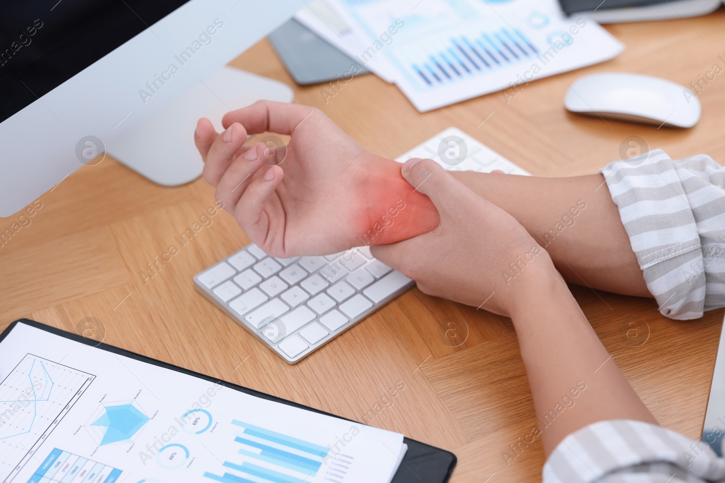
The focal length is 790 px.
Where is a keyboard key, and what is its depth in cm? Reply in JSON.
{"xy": [287, 324], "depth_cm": 57.7}
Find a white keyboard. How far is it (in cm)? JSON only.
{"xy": [321, 281], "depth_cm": 60.5}
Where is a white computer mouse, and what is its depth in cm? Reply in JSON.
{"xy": [634, 98], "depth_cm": 71.7}
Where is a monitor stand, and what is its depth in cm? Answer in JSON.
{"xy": [178, 126], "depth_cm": 72.1}
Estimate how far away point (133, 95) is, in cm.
61.2
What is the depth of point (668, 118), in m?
0.704
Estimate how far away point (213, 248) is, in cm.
63.8
